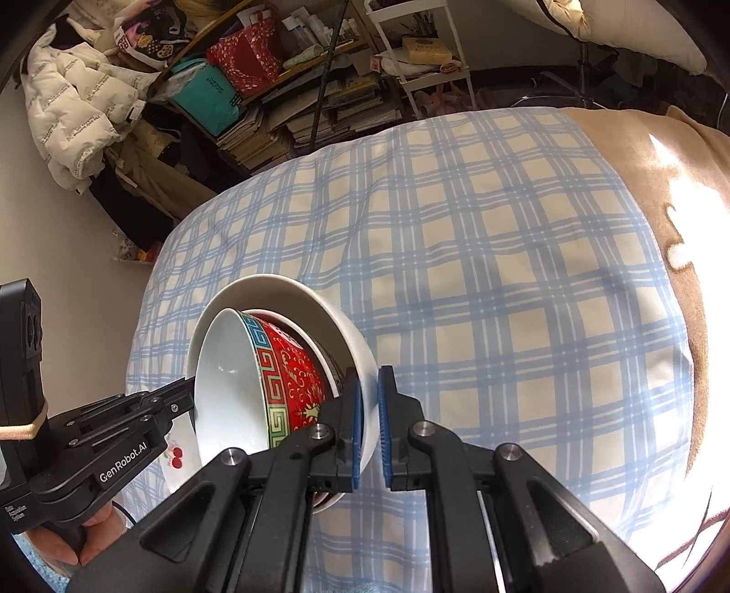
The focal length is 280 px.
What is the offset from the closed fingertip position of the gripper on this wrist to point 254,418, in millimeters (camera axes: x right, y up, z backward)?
(-67, -34, -21)

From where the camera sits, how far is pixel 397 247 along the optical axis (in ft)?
0.811

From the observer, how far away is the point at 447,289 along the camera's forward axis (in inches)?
8.53

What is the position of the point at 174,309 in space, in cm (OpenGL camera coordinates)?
(-30.5, -1.0, -37.9)

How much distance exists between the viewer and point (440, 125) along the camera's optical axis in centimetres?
30.0

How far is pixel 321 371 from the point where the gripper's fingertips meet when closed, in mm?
22

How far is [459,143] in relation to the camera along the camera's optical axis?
0.894ft

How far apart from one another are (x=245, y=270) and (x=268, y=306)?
0.623 ft

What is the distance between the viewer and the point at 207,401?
0.150 metres

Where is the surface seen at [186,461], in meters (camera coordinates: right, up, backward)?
(-0.221, -0.198, -0.258)

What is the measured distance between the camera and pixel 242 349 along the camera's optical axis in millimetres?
147

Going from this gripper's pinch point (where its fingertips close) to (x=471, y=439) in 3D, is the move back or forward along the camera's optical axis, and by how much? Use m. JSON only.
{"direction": "forward", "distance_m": 0.044}

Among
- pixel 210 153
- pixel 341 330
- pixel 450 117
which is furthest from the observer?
pixel 210 153

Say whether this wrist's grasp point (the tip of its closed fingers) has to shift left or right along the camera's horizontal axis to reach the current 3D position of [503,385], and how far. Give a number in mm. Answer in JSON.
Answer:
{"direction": "right", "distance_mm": 97}

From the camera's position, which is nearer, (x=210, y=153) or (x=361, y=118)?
(x=361, y=118)

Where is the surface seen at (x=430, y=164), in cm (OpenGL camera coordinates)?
(7.3, 15.1, -27.6)

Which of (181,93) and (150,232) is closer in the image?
(181,93)

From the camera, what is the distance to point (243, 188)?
42.7 centimetres

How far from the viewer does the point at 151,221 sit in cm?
87.5

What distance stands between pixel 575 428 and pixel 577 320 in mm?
78

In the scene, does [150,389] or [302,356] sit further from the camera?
[150,389]

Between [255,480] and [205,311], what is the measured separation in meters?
0.126

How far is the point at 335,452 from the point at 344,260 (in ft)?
0.693

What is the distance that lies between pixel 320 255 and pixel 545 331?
22.3 cm

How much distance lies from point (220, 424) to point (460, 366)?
0.170m

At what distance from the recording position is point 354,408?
90 mm

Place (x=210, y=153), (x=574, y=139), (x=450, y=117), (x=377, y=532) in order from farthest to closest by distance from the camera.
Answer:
(x=210, y=153) > (x=450, y=117) > (x=574, y=139) > (x=377, y=532)
